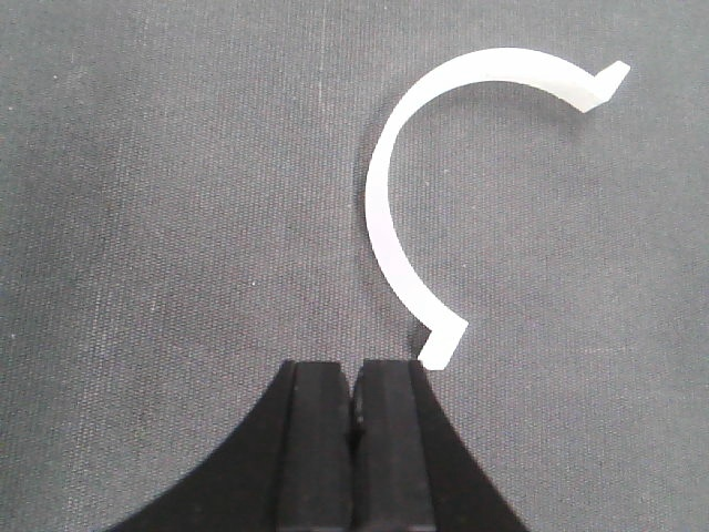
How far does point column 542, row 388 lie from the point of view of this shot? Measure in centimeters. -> about 27.6 centimeters
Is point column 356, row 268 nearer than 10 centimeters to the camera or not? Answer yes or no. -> no
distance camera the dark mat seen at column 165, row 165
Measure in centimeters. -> about 27.0 centimeters
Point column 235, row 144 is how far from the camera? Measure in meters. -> about 0.276 meters
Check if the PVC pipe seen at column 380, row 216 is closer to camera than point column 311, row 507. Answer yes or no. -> no
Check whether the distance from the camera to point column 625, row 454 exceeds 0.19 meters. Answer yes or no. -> yes
